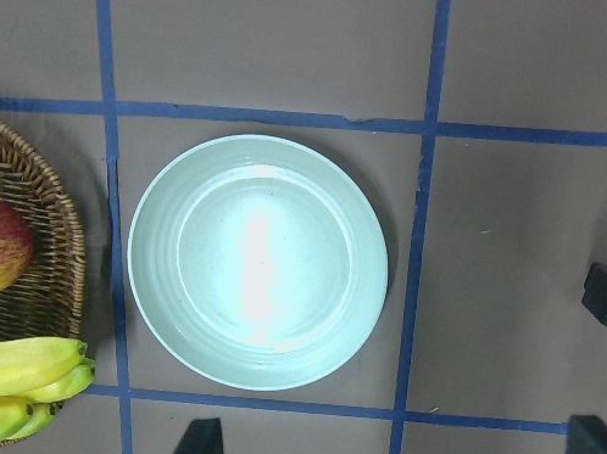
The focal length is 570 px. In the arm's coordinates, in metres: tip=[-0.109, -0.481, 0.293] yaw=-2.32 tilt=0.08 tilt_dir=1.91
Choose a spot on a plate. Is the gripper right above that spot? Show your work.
Plate: pixel (260, 270)
Going straight down, the gripper lands at: (388, 238)
Gap right in the picture ≈ -0.101 m
Gap up in the picture ≈ -0.024 m
Picture right, in the arm's axes = (cos(yaw), sin(yaw)) = (cos(-2.32), sin(-2.32)) = (-0.681, -0.732)
Picture up, in the arm's axes = (-sin(yaw), cos(yaw)) = (0.732, -0.681)
Move = gap right × picture right + gap up × picture up = -0.101 × (-0.681, -0.732) + (-0.024) × (0.732, -0.681) = (0.051, 0.090) m
Goal = tip + move = (-0.109, -0.481) + (0.051, 0.090) = (-0.058, -0.391) m
Length of the move = √(0.051² + 0.090²) = 0.103 m
Lined up (within 0.02 m)? 0.103 ≥ 0.02, so no
